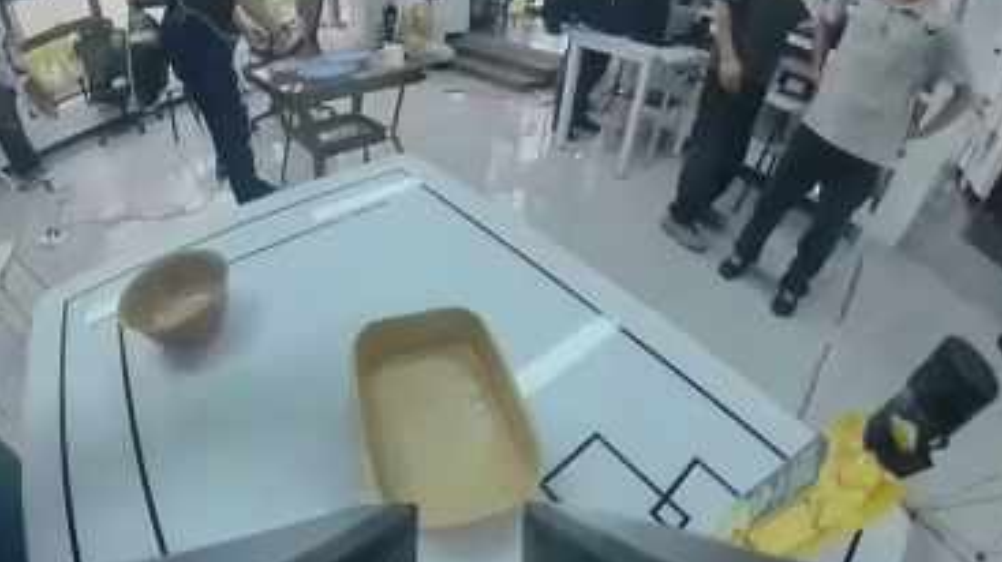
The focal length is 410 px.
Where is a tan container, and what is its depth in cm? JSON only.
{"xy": [449, 440], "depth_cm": 30.5}
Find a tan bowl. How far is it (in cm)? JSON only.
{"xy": [176, 304], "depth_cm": 38.0}
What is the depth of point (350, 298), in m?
0.412
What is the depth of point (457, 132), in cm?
273.9
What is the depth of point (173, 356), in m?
0.347
